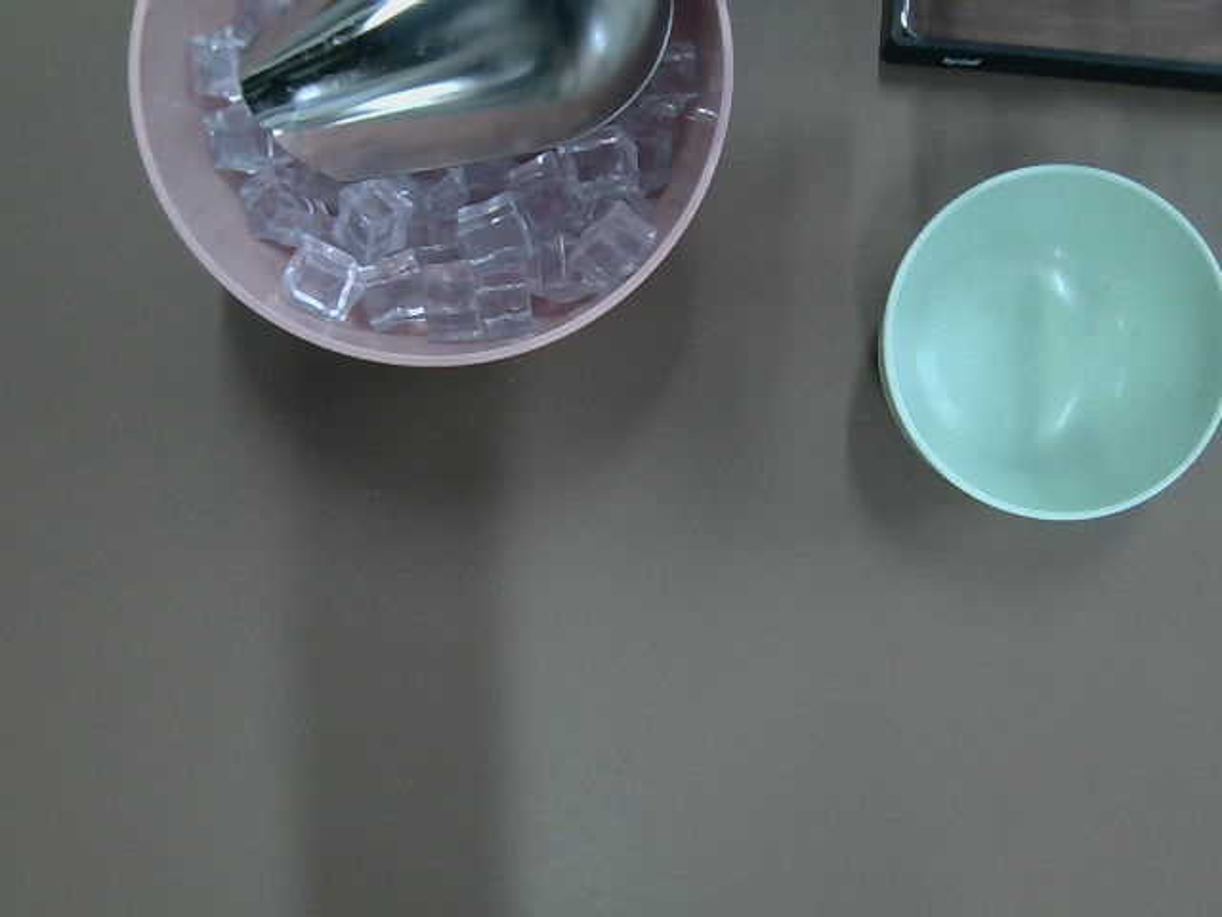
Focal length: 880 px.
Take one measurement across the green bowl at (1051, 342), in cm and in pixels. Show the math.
Physical size ≈ 13.6 cm
Edge pixels: (1051, 167), (1051, 518)
Size in the image = 518 − 167 = 351 px
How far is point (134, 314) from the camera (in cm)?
38.9
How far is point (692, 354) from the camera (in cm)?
39.3
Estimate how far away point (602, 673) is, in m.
0.390
